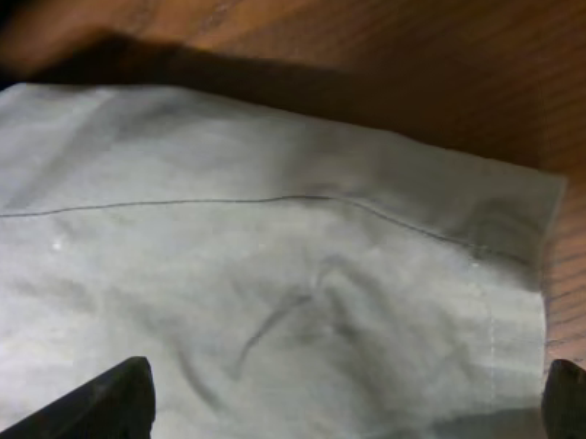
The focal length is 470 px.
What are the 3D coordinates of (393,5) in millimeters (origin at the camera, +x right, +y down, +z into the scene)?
(31, -66, 143)

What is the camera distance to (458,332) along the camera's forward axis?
149 millimetres

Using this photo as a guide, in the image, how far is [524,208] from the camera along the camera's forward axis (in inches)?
5.38

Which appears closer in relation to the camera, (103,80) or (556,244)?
(556,244)

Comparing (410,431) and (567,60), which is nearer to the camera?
(567,60)

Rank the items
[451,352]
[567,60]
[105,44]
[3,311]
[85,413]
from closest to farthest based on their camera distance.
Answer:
1. [85,413]
2. [567,60]
3. [451,352]
4. [105,44]
5. [3,311]

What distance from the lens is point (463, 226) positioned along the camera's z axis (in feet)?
0.47

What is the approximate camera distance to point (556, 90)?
0.13m

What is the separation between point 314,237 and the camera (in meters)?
0.16

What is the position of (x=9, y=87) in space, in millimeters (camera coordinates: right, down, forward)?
(-111, -52, 200)

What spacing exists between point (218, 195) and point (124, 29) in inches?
2.74

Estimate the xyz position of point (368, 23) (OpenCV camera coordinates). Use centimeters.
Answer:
(2.4, -6.1, 14.7)

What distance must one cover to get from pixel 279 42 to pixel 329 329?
0.326ft

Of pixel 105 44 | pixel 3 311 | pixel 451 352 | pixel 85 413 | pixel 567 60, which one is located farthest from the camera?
pixel 3 311

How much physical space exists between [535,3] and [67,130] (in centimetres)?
16.9

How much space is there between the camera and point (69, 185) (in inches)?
7.79

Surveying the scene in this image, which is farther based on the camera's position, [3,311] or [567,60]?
[3,311]

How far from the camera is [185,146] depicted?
0.571 ft

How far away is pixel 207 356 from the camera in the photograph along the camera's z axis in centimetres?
18.9

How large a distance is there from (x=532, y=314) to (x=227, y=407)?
0.12 m

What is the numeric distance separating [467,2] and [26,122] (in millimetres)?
169

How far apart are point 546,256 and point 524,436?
0.06 metres

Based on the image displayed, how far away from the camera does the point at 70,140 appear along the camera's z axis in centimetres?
19.2
